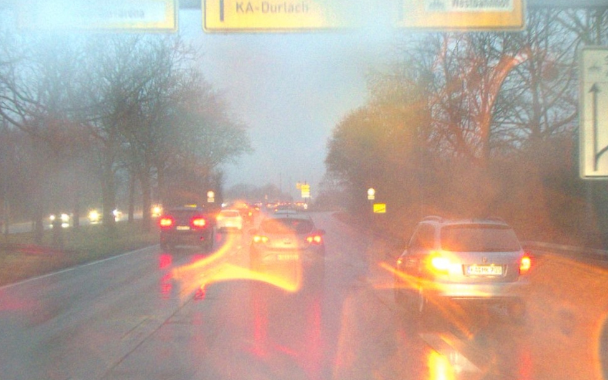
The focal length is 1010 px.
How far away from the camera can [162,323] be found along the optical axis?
21526mm

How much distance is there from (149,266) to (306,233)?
343cm

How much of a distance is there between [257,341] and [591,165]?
8039 millimetres

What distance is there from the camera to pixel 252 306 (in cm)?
2214

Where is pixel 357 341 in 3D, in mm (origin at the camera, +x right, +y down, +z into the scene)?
(1158, 3107, 21524)

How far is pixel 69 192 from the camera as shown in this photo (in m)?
21.4

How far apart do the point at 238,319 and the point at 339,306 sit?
217cm

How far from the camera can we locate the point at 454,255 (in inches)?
563

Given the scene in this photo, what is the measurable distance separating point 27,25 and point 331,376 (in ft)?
31.3

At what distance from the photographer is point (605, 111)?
21693 mm

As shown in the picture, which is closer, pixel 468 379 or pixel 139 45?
pixel 468 379

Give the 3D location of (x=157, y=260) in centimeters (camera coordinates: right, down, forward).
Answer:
(-312, 143, 2150)

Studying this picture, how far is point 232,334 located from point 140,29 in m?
6.47

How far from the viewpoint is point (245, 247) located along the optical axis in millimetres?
21811

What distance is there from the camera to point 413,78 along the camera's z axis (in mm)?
21665

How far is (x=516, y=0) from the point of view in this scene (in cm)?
2156

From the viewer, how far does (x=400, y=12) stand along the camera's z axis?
70.5ft

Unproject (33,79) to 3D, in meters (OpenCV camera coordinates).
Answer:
(-5.69, -2.21, 21.31)

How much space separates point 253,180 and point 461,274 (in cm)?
818

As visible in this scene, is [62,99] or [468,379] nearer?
[468,379]
